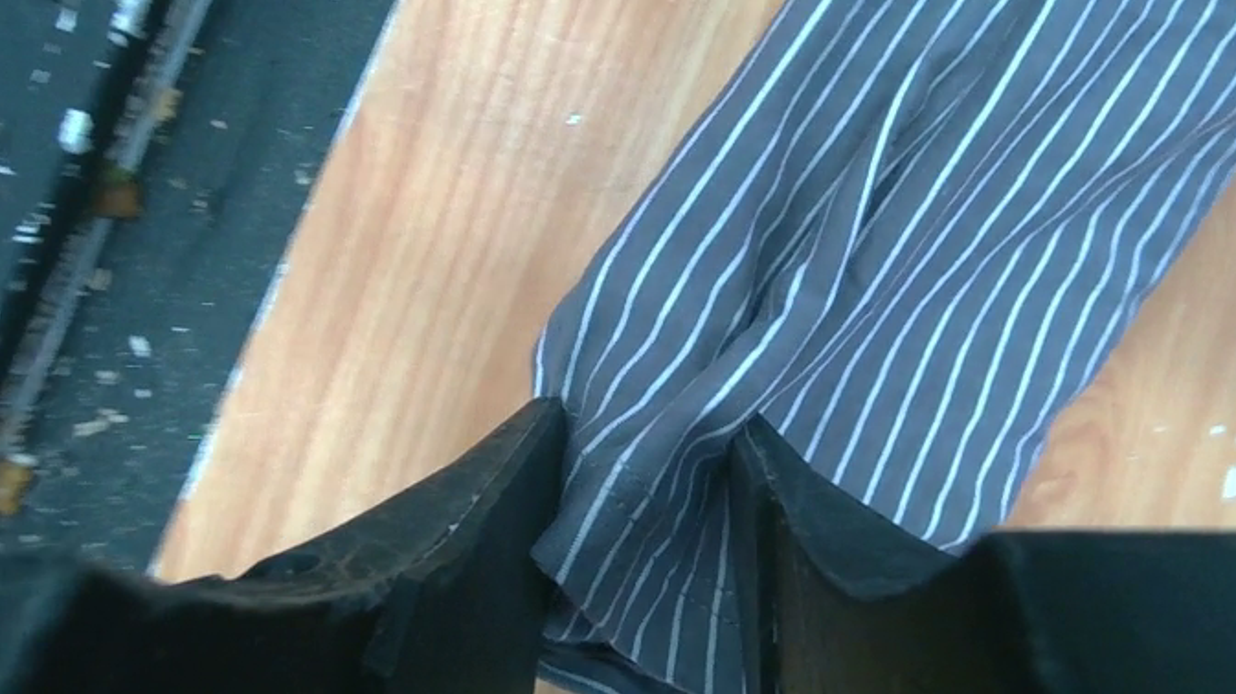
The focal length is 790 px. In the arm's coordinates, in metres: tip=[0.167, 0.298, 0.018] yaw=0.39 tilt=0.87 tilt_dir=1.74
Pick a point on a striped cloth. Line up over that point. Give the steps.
Striped cloth: pixel (875, 270)
Going straight down, the gripper lands at: (643, 424)
Error right in the image ≈ 0.042 m
Error up in the image ≈ 0.029 m
Image right, in the arm's axes = (cos(yaw), sin(yaw)) = (cos(0.39), sin(0.39)) = (0.925, 0.380)
Image up, in the arm's axes = (-sin(yaw), cos(yaw)) = (-0.380, 0.925)
Move = error right × image right + error up × image up = 0.042 × (0.925, 0.380) + 0.029 × (-0.380, 0.925) = (0.028, 0.043) m
Target = tip + move = (0.167, 0.298) + (0.028, 0.043) = (0.195, 0.341) m
Length of the move = √(0.028² + 0.043²) = 0.051 m
Lined up before moving (within 0.02 m)? 0.051 ≥ 0.02, so no
